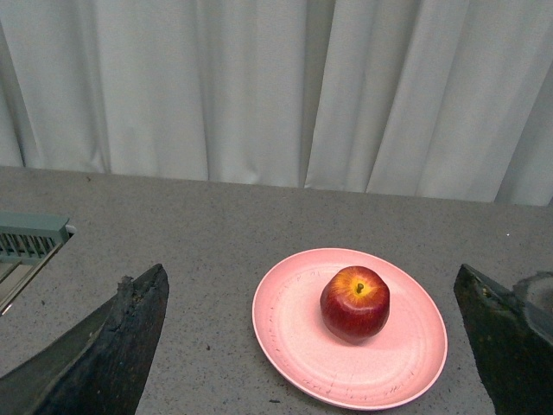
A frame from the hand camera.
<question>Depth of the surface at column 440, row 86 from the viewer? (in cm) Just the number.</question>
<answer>57.7</answer>
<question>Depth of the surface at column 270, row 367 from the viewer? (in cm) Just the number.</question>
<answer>37.8</answer>
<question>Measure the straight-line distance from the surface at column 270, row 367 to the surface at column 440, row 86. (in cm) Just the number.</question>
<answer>51.6</answer>
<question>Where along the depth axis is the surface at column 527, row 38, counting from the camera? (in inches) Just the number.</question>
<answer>21.4</answer>
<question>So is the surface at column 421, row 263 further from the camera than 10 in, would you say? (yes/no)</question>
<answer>Yes.</answer>
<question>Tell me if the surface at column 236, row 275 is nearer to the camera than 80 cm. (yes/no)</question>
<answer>Yes.</answer>
